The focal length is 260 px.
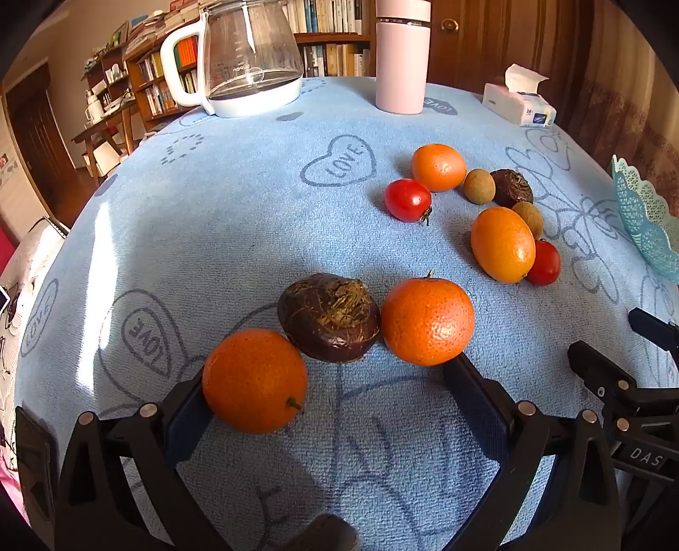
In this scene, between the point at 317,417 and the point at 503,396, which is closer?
the point at 503,396

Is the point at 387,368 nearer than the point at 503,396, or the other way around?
the point at 503,396

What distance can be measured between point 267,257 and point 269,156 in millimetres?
117

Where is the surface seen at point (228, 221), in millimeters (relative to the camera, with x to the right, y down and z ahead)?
(-72, -39, 162)

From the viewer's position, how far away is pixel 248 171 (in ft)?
0.640

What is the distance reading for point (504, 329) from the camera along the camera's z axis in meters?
0.114

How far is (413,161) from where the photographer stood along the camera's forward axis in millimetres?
169

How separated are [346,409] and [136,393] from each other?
4.16 inches

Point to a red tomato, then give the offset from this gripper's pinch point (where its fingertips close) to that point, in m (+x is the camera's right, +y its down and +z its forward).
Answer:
(544, 263), offset (0.122, -0.044, -0.013)

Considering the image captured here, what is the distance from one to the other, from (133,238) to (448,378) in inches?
8.86

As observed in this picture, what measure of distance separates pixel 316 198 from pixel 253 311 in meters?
0.089

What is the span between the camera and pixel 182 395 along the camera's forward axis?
0.072 metres

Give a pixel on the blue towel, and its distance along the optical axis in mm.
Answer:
(237,237), 153 mm

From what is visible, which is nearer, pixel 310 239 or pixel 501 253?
pixel 501 253

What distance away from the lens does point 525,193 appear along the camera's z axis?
0.510 ft

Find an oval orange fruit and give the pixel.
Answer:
[502, 245]

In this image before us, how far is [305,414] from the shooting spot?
0.096 m

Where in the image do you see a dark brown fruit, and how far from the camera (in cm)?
[329,317], 9.2 cm

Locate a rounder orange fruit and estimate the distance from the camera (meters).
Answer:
[439, 166], 0.158 meters

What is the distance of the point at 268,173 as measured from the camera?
7.54 inches

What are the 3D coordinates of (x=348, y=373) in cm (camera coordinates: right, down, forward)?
(0.5, 4.0, 10.7)

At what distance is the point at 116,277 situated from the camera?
13.5 centimetres
